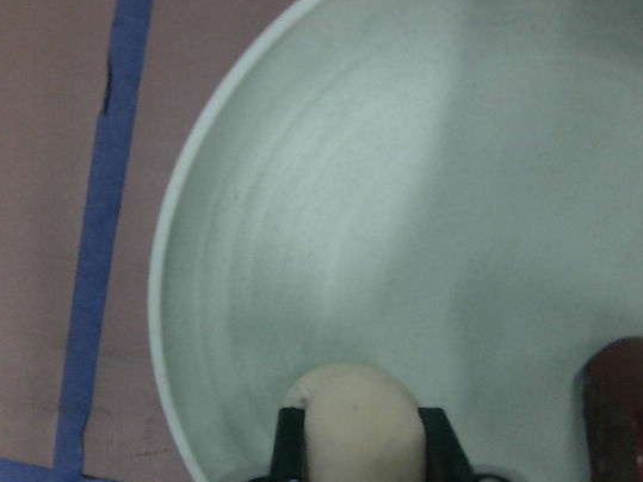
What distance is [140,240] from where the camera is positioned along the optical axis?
16.4 cm

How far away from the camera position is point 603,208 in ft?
0.503

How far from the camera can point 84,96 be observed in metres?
0.157

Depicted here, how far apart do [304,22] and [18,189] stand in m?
0.100

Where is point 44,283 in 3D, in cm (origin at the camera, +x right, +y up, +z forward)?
(-8.5, -1.3, 16.9)

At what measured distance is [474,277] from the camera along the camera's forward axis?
15.9cm

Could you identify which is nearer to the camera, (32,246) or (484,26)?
(484,26)

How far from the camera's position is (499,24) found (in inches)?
5.55

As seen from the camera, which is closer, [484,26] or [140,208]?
[484,26]

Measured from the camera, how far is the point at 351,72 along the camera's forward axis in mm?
142

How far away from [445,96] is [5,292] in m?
0.144

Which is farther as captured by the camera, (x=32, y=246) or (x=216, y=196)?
(x=32, y=246)

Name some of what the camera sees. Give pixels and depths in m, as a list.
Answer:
- cream-white bun (363, 434): 0.135 m

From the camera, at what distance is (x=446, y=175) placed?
6.03 inches

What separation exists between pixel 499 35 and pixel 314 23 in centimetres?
5.0

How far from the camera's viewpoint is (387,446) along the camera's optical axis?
0.441 ft

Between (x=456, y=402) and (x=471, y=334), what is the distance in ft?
0.072

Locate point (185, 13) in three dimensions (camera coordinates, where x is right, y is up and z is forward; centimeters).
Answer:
(-3.7, 6.2, 15.1)
